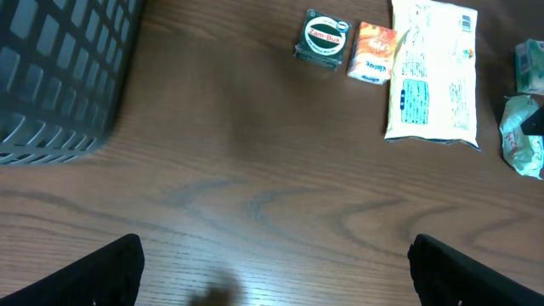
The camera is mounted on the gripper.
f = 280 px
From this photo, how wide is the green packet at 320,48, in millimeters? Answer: 59 mm.
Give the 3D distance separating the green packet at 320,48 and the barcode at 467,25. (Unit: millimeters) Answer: 212 mm.
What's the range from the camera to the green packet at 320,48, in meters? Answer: 0.360 m.
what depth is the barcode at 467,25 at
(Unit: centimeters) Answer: 37.7 cm.
